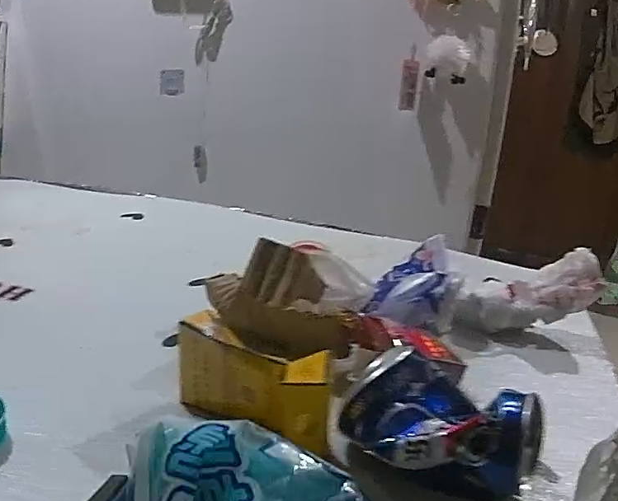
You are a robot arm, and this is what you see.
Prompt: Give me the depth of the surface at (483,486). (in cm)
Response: 28.8 cm

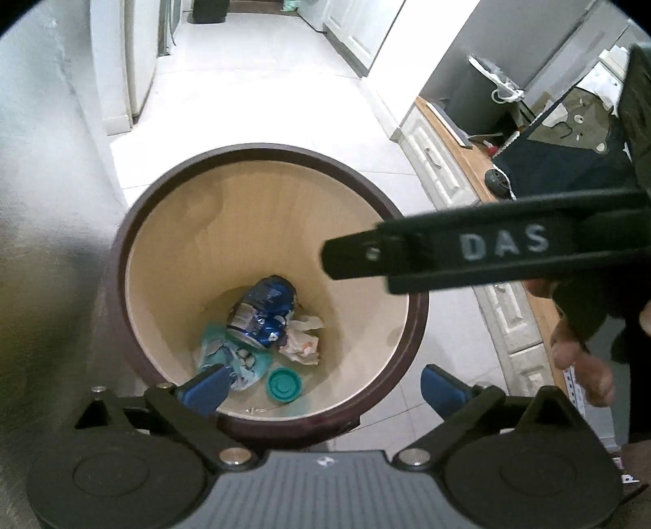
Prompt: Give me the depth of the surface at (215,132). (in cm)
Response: 92.0 cm

